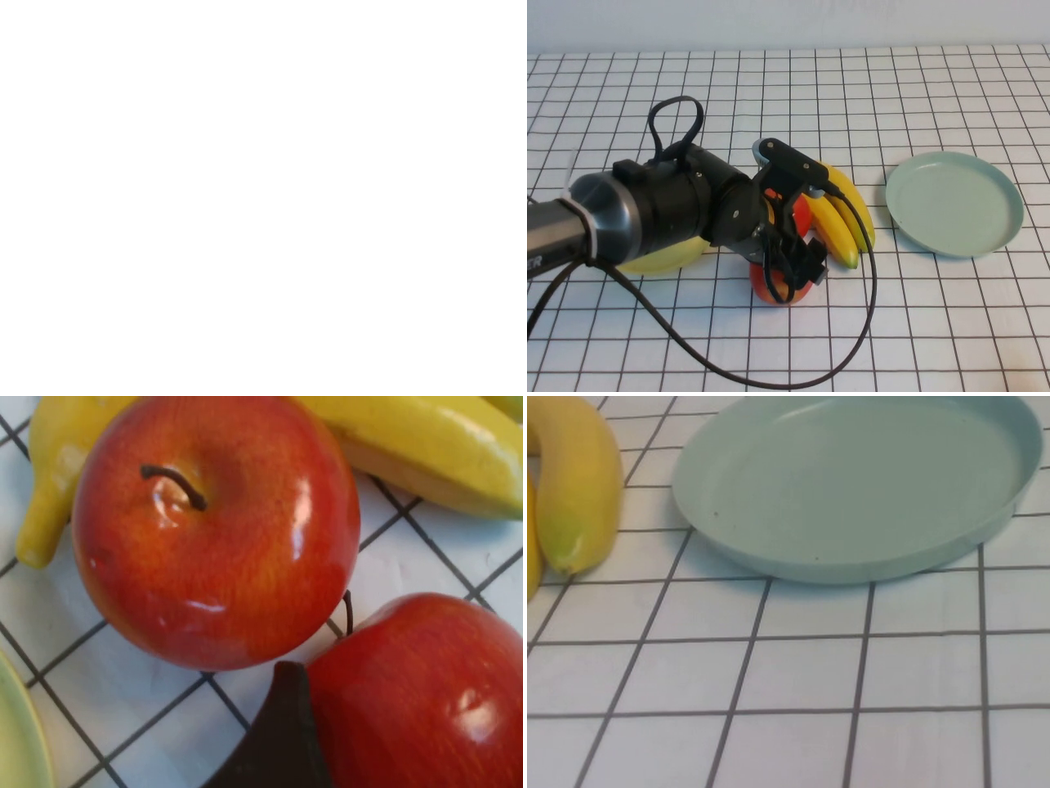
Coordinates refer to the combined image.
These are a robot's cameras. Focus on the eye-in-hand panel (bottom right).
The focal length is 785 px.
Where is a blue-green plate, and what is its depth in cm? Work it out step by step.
Pixel: (861, 474)
Endpoints: (672, 490), (1039, 460)
Apparent size = √((1039 - 672)² + (490 - 460)²) = 368 px
Real size ≈ 18.4 cm
Distance from the camera = focal length × real size / apparent size = 785 × 18.4 / 368 = 39.2 cm
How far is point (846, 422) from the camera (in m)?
0.457
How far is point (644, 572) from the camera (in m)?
0.375
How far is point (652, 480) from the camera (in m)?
0.438
